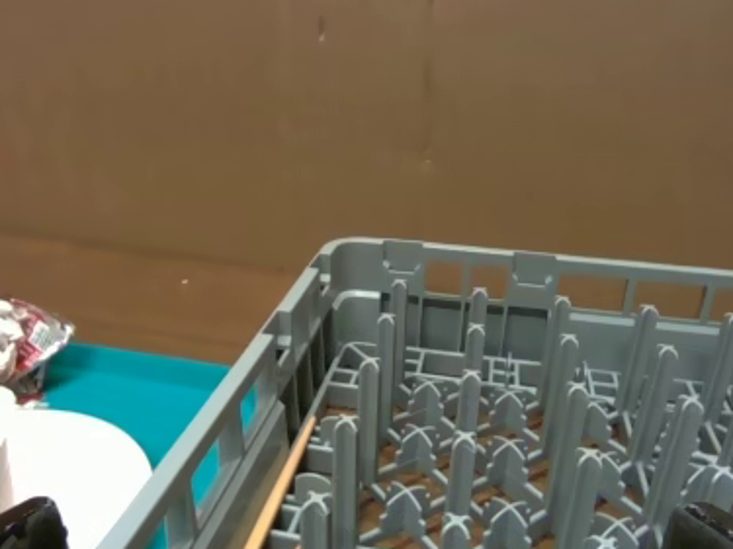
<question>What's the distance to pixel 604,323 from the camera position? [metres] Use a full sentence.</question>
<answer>The estimated depth of pixel 604,323 from the camera is 0.449 m.</answer>
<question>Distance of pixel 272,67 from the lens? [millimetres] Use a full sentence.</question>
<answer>The distance between the lens and pixel 272,67 is 608 mm.</answer>
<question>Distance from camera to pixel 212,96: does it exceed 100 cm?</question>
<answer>Nope</answer>
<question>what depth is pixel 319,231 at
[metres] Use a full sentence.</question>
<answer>From the viewpoint of this photo, pixel 319,231 is 0.653 m away.</answer>
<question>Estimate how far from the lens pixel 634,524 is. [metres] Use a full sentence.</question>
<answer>The distance between the lens and pixel 634,524 is 0.327 m.</answer>
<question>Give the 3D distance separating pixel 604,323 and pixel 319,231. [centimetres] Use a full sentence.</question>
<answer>Pixel 604,323 and pixel 319,231 sit about 30.8 cm from each other.</answer>
